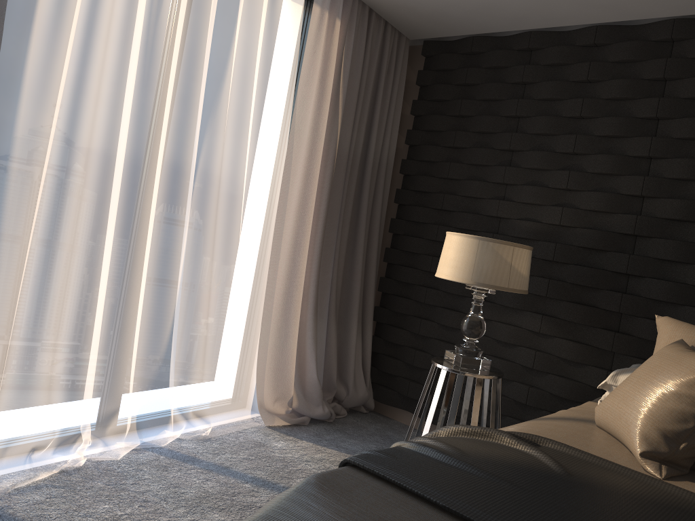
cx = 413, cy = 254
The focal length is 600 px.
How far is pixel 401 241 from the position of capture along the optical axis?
3.92 metres

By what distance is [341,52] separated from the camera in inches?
134

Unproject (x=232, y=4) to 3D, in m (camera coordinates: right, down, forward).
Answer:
(-0.83, -1.15, 2.74)

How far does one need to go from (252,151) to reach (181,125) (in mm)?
478

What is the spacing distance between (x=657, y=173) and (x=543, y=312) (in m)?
0.93

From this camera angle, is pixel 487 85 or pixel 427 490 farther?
pixel 487 85

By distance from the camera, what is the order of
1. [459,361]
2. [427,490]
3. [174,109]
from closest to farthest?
[427,490], [174,109], [459,361]

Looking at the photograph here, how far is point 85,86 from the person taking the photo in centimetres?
222

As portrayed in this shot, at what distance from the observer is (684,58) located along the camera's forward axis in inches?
116

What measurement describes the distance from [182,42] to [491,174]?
1.81 metres

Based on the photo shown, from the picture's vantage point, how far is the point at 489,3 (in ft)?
10.6

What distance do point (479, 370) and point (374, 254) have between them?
51.4 inches

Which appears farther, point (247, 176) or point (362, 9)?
point (362, 9)

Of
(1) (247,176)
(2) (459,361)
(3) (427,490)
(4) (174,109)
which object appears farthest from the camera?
(1) (247,176)

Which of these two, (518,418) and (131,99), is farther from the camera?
(518,418)

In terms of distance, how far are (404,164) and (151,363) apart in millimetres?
2003

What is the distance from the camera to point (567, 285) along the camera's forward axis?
3.19 metres

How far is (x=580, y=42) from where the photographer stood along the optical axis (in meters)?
3.29

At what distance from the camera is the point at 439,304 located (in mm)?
3688

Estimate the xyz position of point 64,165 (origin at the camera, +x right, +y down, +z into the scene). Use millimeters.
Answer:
(-1301, -333, 2226)

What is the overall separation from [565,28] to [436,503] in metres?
2.94

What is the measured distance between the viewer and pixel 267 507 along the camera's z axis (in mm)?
1376

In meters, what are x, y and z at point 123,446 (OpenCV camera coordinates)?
(-1.25, 0.83, 2.57)
